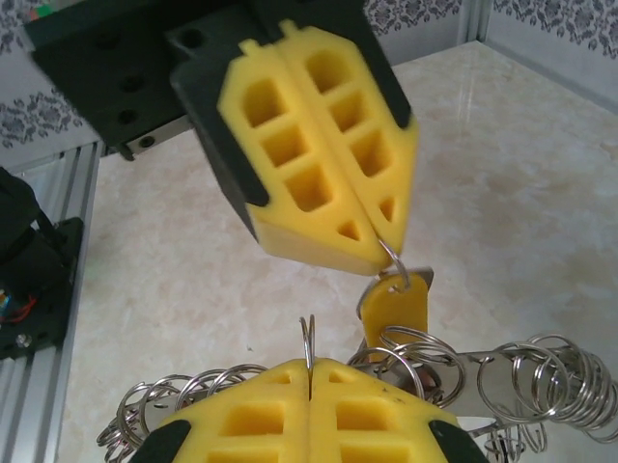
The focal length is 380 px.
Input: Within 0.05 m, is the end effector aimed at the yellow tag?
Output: yes
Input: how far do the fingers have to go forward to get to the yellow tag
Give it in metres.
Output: 0.023 m
